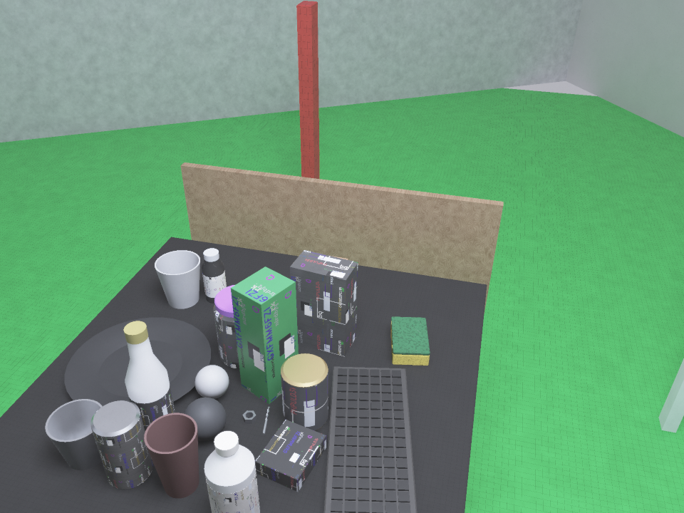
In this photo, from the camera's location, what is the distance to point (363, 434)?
958 mm

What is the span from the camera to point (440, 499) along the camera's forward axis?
88.2cm

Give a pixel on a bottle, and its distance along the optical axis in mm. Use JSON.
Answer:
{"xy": [146, 376], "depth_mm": 861}

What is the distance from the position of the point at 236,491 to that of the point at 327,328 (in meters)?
0.39

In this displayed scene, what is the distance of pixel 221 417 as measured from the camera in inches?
37.25

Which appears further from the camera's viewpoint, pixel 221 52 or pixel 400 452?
pixel 221 52

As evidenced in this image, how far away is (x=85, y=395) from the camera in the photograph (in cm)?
102.7

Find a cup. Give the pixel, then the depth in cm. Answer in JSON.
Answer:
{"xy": [178, 462], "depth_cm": 82.7}

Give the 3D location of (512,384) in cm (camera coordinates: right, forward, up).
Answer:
(62.4, 222.7, -46.8)

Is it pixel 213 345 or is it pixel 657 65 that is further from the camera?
pixel 657 65

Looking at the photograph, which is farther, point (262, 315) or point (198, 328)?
point (198, 328)

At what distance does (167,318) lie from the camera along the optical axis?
3.918 ft

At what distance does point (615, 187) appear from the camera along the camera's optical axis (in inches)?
140.64

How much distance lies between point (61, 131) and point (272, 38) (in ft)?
5.18

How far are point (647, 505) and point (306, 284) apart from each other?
4.607 ft

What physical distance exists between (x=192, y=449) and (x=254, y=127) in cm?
370.1

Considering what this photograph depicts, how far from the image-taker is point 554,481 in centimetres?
188.2

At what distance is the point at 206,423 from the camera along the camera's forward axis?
928 mm

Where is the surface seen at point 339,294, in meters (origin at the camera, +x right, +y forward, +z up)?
(-0.004, 1.057, -0.066)
